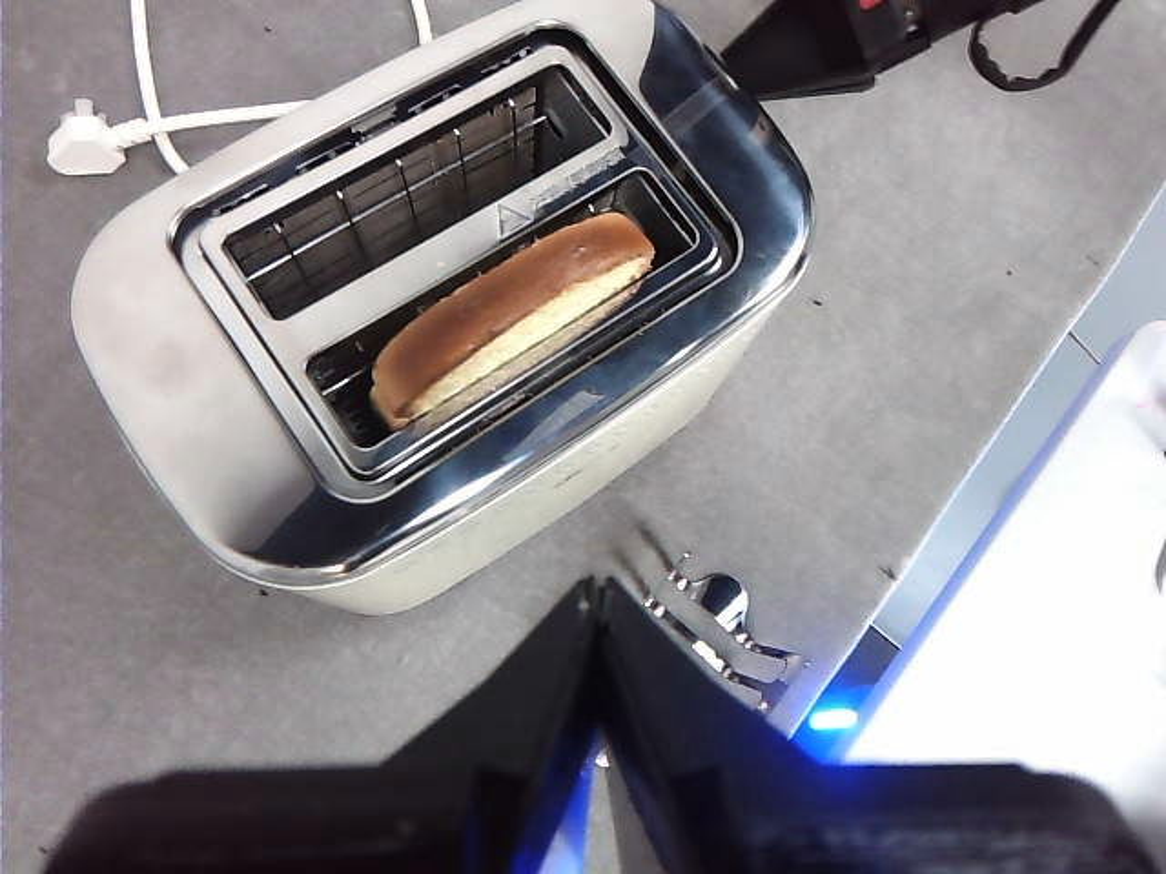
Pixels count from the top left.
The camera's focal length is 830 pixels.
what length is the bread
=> 106 mm
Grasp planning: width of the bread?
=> 32 mm
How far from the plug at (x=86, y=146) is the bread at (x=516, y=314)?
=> 345 mm
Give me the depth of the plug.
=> 458 mm
